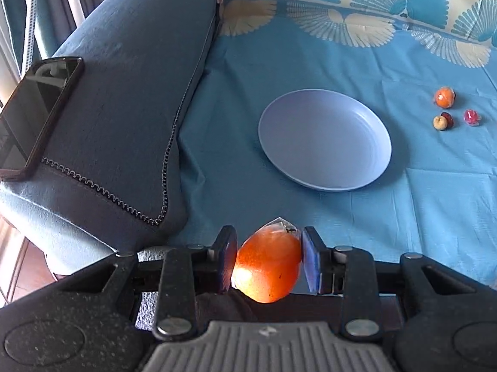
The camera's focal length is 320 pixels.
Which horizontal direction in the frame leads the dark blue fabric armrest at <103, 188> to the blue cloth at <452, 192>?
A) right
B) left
A) right
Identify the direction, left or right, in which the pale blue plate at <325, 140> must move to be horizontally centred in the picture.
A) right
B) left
B) left
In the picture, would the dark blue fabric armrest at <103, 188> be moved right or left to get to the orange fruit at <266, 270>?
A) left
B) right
B) right
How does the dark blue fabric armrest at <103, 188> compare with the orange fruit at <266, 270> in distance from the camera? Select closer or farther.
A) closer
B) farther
B) farther
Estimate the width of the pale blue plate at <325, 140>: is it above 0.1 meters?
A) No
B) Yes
B) Yes
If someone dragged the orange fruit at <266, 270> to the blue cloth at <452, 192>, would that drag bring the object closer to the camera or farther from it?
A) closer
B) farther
B) farther
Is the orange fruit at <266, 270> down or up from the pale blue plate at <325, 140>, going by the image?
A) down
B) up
A) down
